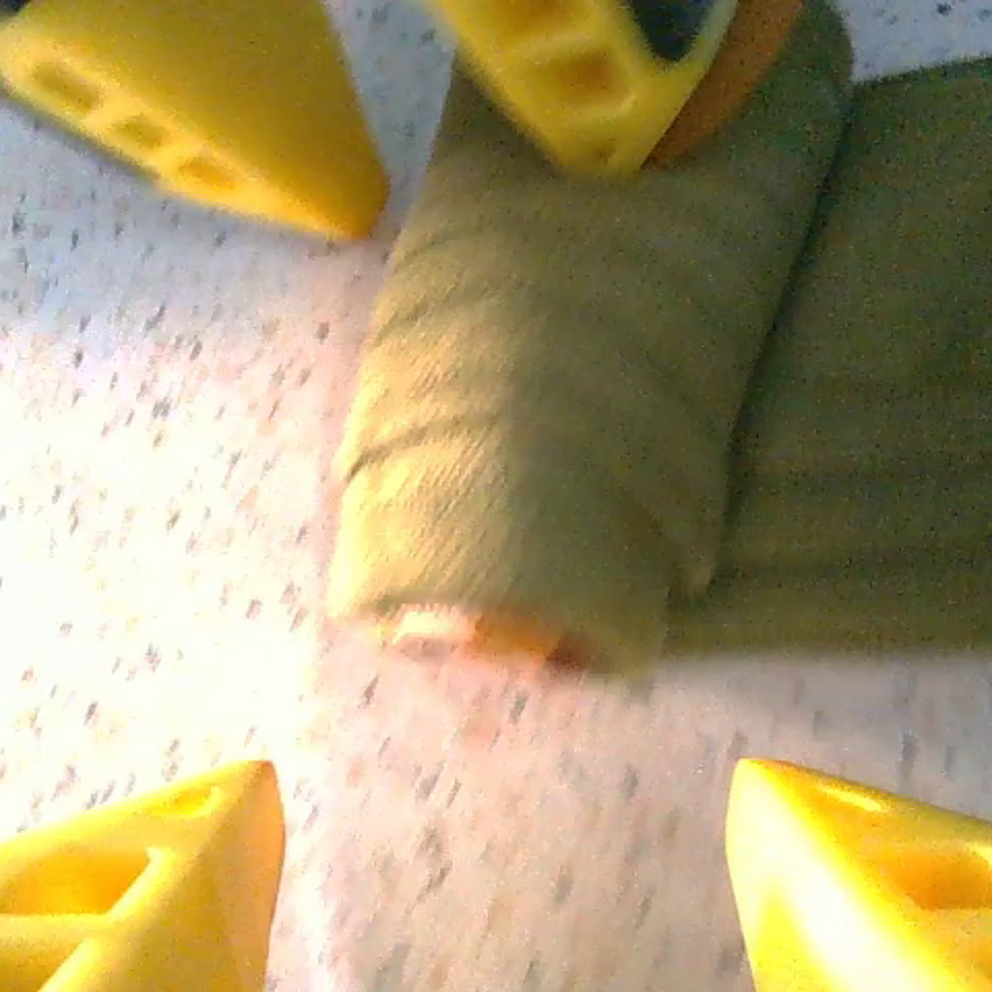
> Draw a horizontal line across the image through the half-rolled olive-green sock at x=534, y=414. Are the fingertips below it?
yes
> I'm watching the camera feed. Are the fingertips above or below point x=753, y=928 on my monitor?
above
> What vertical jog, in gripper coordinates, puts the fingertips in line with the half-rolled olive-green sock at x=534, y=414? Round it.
up: 4 cm
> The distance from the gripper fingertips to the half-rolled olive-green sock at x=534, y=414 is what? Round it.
4 cm
